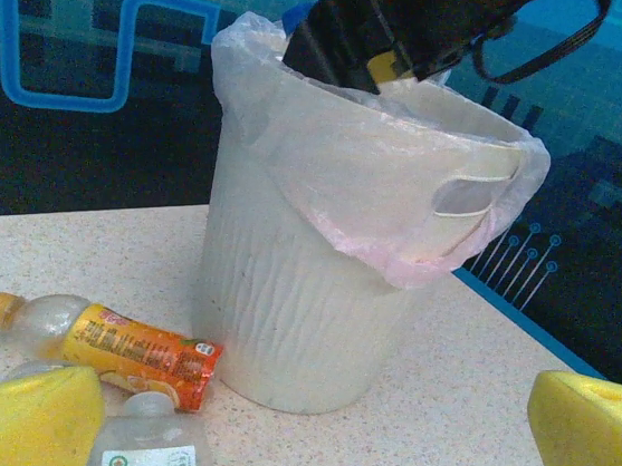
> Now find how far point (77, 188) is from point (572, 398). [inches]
24.2 inches
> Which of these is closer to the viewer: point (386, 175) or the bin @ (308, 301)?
Point (386, 175)
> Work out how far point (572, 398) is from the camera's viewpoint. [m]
0.079 meters
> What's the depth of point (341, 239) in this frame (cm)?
29.6 centimeters
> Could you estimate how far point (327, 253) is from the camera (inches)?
12.1 inches
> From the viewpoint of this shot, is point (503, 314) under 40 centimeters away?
No
